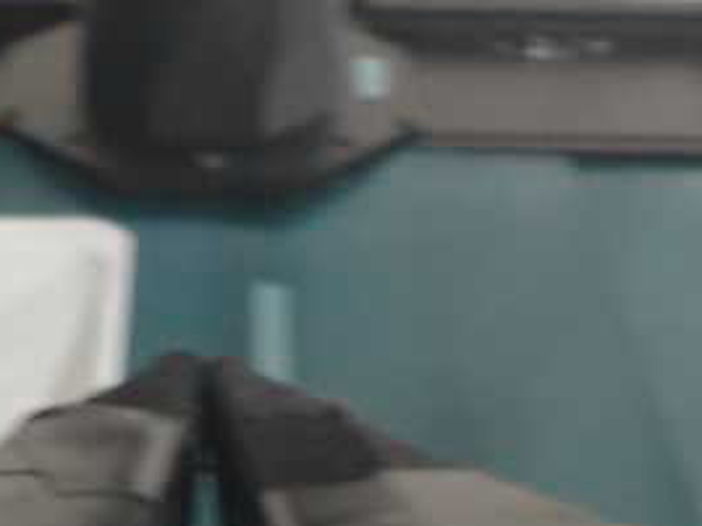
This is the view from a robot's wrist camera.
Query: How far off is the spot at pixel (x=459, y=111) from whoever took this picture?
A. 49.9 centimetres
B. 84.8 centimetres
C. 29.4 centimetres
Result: B
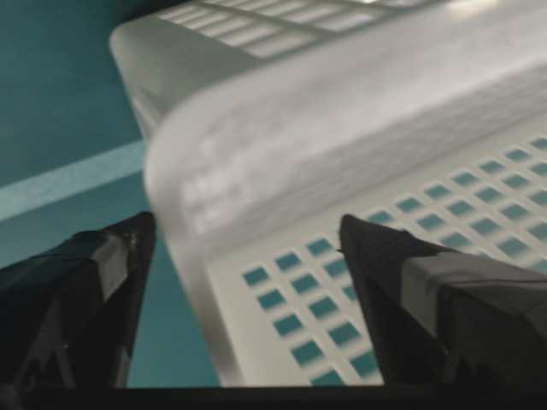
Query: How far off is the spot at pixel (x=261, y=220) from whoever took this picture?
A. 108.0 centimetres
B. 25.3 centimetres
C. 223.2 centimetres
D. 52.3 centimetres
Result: B
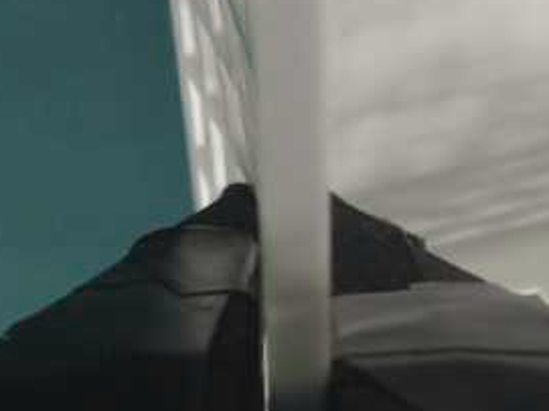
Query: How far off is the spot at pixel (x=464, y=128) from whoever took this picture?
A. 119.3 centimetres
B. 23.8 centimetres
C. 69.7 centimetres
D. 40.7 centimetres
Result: B
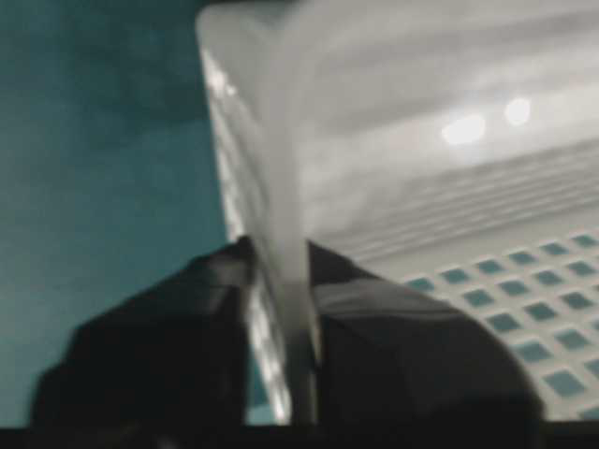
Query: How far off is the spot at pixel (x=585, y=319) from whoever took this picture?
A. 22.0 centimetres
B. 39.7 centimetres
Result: A
